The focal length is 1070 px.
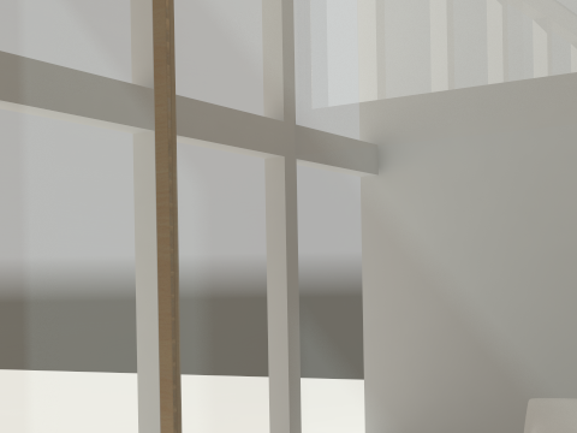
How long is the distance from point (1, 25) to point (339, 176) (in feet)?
4.72

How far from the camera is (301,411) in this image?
2.92 metres

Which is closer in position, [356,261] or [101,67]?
[356,261]

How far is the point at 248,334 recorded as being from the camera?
119 inches

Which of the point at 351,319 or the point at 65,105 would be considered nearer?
the point at 351,319

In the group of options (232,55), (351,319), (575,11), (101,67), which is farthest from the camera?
(101,67)

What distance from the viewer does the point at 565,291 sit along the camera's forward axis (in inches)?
101

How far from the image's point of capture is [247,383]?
302cm

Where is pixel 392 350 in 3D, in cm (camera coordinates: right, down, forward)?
(27, 35, 279)

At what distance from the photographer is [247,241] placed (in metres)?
3.04

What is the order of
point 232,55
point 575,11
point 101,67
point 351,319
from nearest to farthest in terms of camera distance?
point 575,11
point 351,319
point 232,55
point 101,67

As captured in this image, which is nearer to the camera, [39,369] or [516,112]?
[516,112]

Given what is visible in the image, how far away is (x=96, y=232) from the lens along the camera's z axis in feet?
11.1

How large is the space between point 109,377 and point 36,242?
539 mm

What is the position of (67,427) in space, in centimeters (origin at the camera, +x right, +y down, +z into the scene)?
(-72, 69, 339)

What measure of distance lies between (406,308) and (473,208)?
0.31m

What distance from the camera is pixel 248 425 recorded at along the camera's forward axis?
300cm

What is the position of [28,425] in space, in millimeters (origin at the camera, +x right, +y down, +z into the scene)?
(-872, 697, 3481)

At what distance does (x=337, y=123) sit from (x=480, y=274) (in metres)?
0.57

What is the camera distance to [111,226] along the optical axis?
11.0 ft

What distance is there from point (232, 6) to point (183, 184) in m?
0.53

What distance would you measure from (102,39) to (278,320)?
3.62 ft

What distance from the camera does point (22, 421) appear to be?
350 cm
